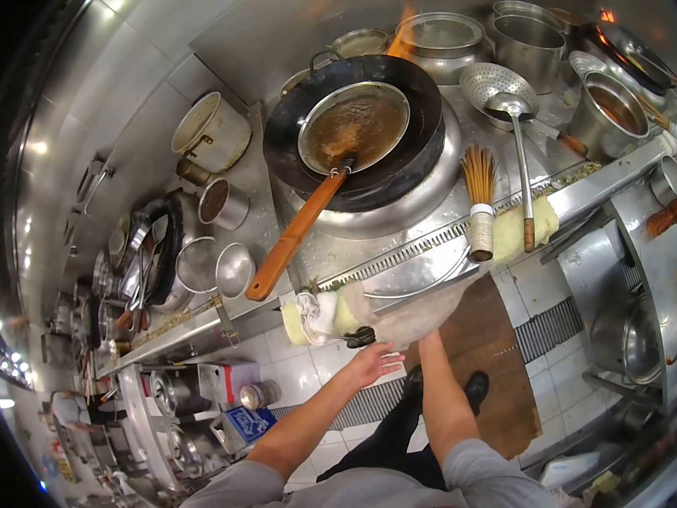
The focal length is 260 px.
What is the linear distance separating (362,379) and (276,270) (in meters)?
0.309

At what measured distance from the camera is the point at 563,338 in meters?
0.955

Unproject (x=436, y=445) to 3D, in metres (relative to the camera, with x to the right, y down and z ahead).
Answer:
(0.163, 0.343, 0.344)

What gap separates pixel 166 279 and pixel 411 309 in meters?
0.906

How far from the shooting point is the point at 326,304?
584 millimetres

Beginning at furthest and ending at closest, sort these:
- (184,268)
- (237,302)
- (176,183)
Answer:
(176,183) > (184,268) > (237,302)

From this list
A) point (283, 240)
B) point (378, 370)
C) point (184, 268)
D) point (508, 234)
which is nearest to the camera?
point (283, 240)

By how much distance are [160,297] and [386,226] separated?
924mm

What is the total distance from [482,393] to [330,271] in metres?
1.005

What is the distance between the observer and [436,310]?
575 mm

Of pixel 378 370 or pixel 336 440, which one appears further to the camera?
pixel 336 440

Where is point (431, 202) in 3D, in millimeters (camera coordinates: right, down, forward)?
(228, -127, 603)

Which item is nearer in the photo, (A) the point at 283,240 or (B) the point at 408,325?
(A) the point at 283,240

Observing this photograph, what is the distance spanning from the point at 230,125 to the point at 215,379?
4.630ft

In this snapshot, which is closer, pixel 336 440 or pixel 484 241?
pixel 484 241

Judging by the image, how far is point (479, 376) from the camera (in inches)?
40.36

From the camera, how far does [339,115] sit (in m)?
0.623

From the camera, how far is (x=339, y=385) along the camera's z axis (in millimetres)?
469

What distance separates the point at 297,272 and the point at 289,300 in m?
0.099

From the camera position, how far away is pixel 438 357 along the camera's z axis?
52.3cm

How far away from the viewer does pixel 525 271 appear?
113.3 cm

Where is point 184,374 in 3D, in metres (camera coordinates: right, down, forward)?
(-1.087, 0.815, 1.421)

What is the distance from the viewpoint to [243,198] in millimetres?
835
